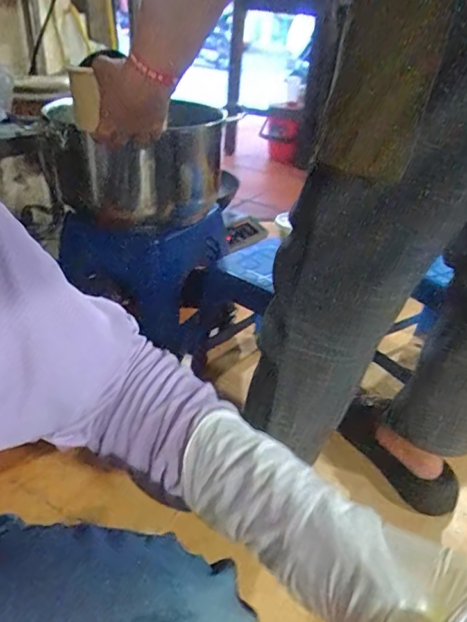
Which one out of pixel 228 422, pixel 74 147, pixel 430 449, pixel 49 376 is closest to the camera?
pixel 49 376

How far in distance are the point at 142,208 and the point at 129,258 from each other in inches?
4.07

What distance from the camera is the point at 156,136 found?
2.359 feet

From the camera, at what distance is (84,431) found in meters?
0.352

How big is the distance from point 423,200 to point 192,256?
58.9 centimetres

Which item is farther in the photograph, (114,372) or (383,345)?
(383,345)

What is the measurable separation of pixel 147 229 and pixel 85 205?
124 millimetres

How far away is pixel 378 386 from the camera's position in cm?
102.5

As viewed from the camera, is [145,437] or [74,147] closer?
[145,437]

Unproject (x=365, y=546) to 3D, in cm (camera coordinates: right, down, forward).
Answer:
(6.2, 11.0, 23.2)

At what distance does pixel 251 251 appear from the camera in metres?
0.958

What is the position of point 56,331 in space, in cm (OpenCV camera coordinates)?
(-10.3, 1.2, 28.9)

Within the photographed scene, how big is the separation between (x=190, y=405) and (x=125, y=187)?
1.971ft

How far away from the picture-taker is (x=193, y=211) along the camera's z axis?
94.4 centimetres

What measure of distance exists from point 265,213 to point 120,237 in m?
1.345

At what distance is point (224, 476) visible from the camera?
0.293 meters

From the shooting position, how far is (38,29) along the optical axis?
1.228 m

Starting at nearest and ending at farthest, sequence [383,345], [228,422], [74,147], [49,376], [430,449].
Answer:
[49,376], [228,422], [430,449], [74,147], [383,345]

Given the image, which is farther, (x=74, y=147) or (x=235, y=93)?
(x=235, y=93)

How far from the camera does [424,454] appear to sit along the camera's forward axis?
76.2 cm

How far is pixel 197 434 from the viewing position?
0.315 metres

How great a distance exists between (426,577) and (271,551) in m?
0.078

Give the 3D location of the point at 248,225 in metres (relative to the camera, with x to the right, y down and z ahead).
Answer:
(0.047, -0.266, 1.535)
